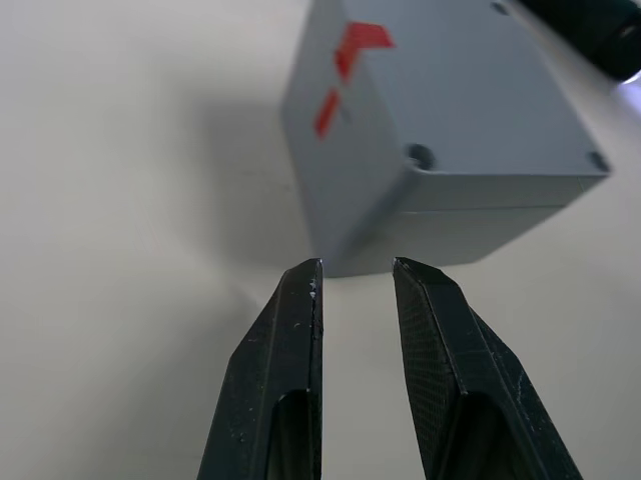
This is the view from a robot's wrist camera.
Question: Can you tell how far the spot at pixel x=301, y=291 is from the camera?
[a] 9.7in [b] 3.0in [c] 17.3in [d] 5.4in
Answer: b

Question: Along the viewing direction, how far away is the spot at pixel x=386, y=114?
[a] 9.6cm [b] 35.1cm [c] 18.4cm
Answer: a

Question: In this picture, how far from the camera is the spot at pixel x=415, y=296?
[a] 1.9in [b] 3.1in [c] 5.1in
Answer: b

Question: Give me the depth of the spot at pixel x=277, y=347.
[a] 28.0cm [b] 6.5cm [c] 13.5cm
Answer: b

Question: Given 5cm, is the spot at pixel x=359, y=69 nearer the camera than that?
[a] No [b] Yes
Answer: a

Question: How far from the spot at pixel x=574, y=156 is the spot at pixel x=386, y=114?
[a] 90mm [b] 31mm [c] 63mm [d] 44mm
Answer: c

